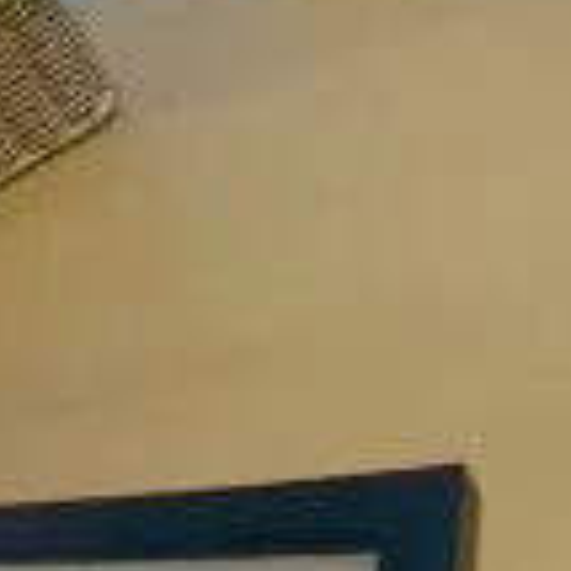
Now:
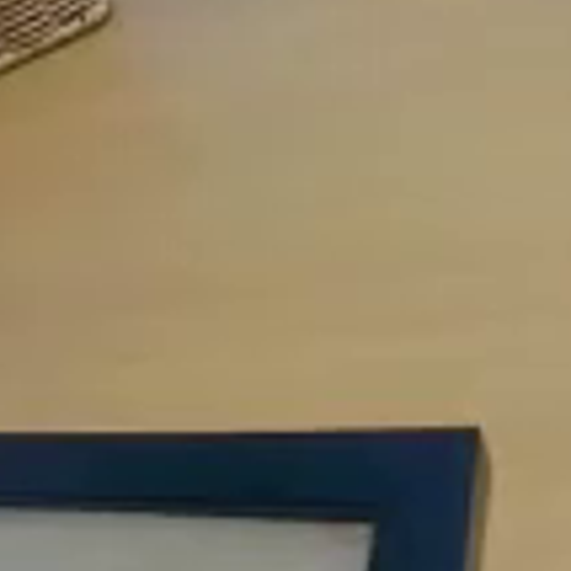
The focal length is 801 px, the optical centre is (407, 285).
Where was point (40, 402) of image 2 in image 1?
[88, 476]
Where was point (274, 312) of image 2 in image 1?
[289, 376]
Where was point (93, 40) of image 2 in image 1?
[103, 136]
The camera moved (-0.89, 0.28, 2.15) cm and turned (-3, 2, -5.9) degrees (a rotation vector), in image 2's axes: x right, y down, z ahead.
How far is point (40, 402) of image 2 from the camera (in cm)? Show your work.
Match in image 1: (88, 476)
Lens distortion: too large to triangulate
Estimated depth ≈ 18.1 cm
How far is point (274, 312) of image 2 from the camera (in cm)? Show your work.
Match in image 1: (289, 376)
Lens distortion: small
Without the rotation = (289, 376) rotated by (3, -2, 5.9) degrees = (254, 320)
Parallax in x = 254 − 274 = -20 px
Pixels from centre = 254 − 407 = -153 px
Depth = (focal length × move right − pixels from centre × move ahead) / parallax = (801 × (-0.89) − (-153) × 2.15) / (-20) = (-712.89 − (-328.95)) / (-20) = -383.94 / (-20) = 19.2 cm
